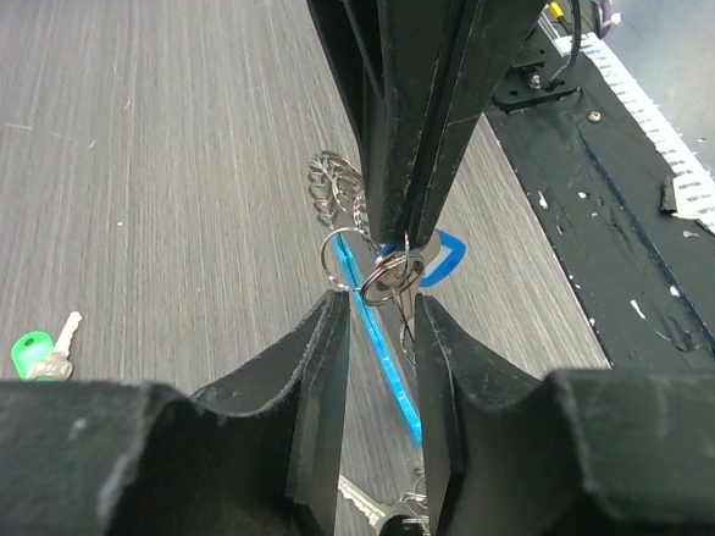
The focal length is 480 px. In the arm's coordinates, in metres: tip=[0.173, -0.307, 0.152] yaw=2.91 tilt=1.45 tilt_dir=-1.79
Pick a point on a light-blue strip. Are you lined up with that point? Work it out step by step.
Light-blue strip: at (392, 371)
Spot straight below the gripper: (380, 304)
Error right in the image ≈ -0.009 m (as if seen from straight overhead; perspective puts the point's pixel right of the landing spot)
Error up in the image ≈ 0.020 m (as if seen from straight overhead; perspective puts the point's pixel below the landing spot)
Image right, in the arm's axes = (cos(yaw), sin(yaw)) = (cos(2.91), sin(2.91)) = (-0.973, 0.230)
Image up, in the arm's axes = (-sin(yaw), cos(yaw)) = (-0.230, -0.973)
Move = error right * image right + error up * image up = -0.009 * (-0.973, 0.230) + 0.020 * (-0.230, -0.973) = (0.004, -0.022) m
Target = tip + move = (0.173, -0.307) + (0.004, -0.022) = (0.177, -0.329) m
Distance to move = sqrt(0.004^2 + (-0.022)^2) = 0.022 m
Lined up (within 0.02 m)? 0.022 >= 0.02, so no
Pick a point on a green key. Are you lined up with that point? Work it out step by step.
Green key: at (37, 346)
Spot straight below the gripper: (380, 304)
Error right in the image ≈ -0.231 m
Error up in the image ≈ 0.043 m (as if seen from straight overhead; perspective puts the point's pixel below the landing spot)
Image right, in the arm's axes = (cos(yaw), sin(yaw)) = (cos(2.91), sin(2.91)) = (-0.973, 0.230)
Image up, in the arm's axes = (-sin(yaw), cos(yaw)) = (-0.230, -0.973)
Move = error right * image right + error up * image up = -0.231 * (-0.973, 0.230) + 0.043 * (-0.230, -0.973) = (0.215, -0.095) m
Target = tip + move = (0.173, -0.307) + (0.215, -0.095) = (0.388, -0.402) m
Distance to move = sqrt(0.215^2 + (-0.095)^2) = 0.235 m
Lined up (within 0.02 m)? 0.235 >= 0.02, so no
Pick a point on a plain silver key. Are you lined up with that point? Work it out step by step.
Plain silver key: at (55, 365)
Spot straight below the gripper: (380, 304)
Error right in the image ≈ -0.214 m
Error up in the image ≈ 0.030 m (as if seen from straight overhead; perspective puts the point's pixel below the landing spot)
Image right, in the arm's axes = (cos(yaw), sin(yaw)) = (cos(2.91), sin(2.91)) = (-0.973, 0.230)
Image up, in the arm's axes = (-sin(yaw), cos(yaw)) = (-0.230, -0.973)
Move = error right * image right + error up * image up = -0.214 * (-0.973, 0.230) + 0.030 * (-0.230, -0.973) = (0.201, -0.078) m
Target = tip + move = (0.173, -0.307) + (0.201, -0.078) = (0.374, -0.385) m
Distance to move = sqrt(0.201^2 + (-0.078)^2) = 0.216 m
Lined up (within 0.02 m)? 0.216 >= 0.02, so no
